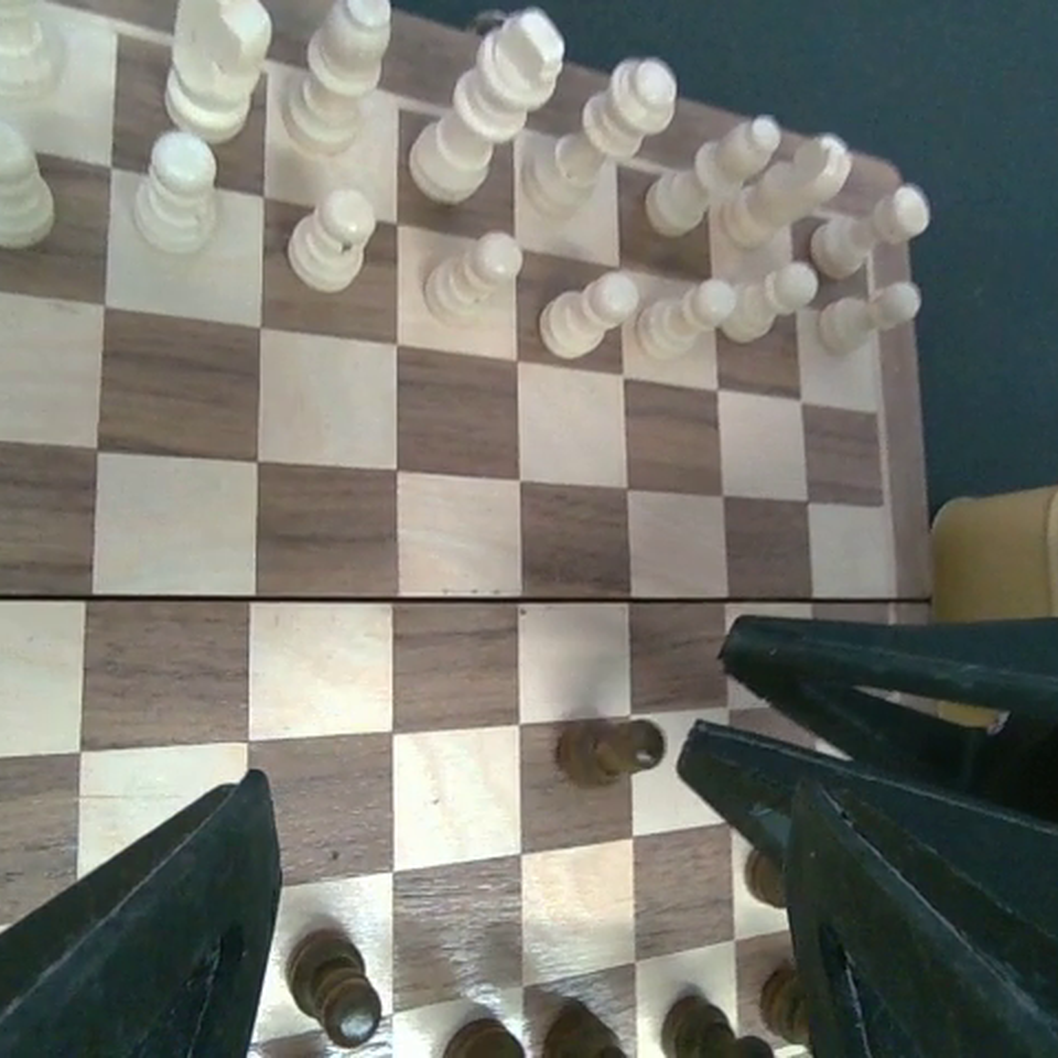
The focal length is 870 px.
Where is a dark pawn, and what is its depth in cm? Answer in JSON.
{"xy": [333, 992], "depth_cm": 15.6}
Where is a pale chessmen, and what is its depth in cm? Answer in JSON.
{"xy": [510, 82], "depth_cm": 16.8}
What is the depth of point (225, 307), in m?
0.183
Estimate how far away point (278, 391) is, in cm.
18.6
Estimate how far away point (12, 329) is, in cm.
16.4
